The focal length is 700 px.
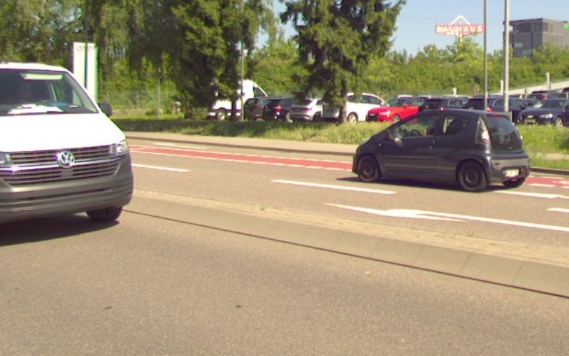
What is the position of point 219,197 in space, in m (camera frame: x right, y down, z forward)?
(-0.98, 0.28, 11.32)

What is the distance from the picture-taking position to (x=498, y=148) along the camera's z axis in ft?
36.7

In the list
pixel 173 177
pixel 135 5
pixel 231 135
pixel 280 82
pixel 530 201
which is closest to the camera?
pixel 530 201

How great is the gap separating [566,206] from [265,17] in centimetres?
3343

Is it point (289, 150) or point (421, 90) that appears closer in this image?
point (289, 150)

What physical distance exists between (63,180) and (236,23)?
86.9 feet

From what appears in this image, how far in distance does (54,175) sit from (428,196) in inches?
227

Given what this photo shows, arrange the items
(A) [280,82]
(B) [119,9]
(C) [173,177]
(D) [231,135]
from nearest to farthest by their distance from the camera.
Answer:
(C) [173,177] < (D) [231,135] < (B) [119,9] < (A) [280,82]

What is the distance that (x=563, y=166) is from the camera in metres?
11.2

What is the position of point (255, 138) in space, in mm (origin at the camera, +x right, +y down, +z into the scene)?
(-1219, -1714, 31814)

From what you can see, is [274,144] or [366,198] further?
[274,144]

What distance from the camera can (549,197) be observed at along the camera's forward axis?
11243 millimetres

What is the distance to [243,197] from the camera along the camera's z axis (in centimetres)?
1129

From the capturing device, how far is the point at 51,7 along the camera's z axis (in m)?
54.3

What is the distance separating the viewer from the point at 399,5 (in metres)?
27.7

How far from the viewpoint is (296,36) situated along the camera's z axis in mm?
30366

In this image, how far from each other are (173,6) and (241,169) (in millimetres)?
20126

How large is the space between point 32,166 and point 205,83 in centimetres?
2640

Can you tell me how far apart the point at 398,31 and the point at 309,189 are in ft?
62.8

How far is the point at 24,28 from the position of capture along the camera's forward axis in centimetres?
5188

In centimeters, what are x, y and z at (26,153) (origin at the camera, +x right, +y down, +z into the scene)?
(-298, -32, 890)

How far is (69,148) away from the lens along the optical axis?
375 inches
